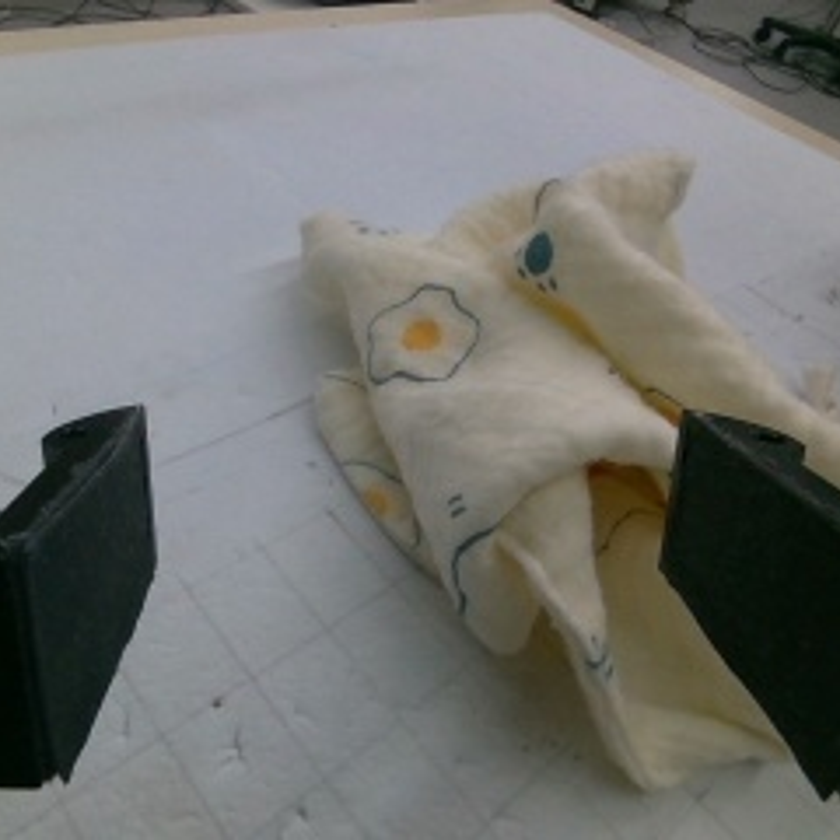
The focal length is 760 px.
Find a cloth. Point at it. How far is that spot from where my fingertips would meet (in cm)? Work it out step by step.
Where the fingertips would meet: at (401, 470), depth ≈ 11.4 cm
Cloth: at (540, 337), depth ≈ 17.6 cm
Forward = object depth − fingertip depth = 17.6 − 11.4 = 6.2 cm
Right of the fingertips ≈ 3.8 cm
Down from the fingertips ≈ -2.7 cm
Distance = √(forward² + right² + down²) = √(6.2² + 3.8² + (-2.7)²) = 7.8 cm
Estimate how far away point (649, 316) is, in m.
0.164
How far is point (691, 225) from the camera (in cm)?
33.2
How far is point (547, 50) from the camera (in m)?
0.465
